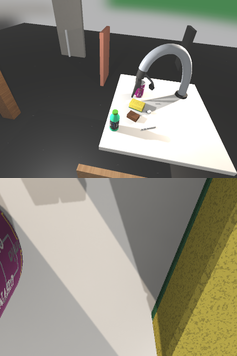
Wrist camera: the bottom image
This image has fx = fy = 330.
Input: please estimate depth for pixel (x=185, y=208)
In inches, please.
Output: 5.4 in.
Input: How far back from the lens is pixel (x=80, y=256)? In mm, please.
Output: 149 mm.
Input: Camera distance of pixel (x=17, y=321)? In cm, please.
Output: 16.6 cm.
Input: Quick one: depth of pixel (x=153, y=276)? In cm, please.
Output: 15.4 cm.
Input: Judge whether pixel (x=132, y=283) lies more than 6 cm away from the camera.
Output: Yes.
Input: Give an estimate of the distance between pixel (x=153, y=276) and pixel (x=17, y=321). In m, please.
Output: 0.072 m.
